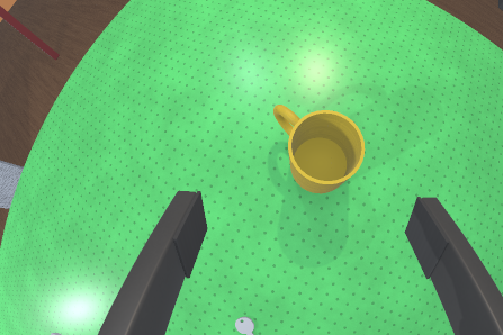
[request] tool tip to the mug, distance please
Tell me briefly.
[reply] Around 0.209 m to the mug.
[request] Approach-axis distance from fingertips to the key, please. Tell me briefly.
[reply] 0.066 m ahead.
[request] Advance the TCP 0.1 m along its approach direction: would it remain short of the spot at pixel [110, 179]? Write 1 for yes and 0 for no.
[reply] 1
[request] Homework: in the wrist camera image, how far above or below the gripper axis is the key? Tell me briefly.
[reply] Target offset 0.226 m down.
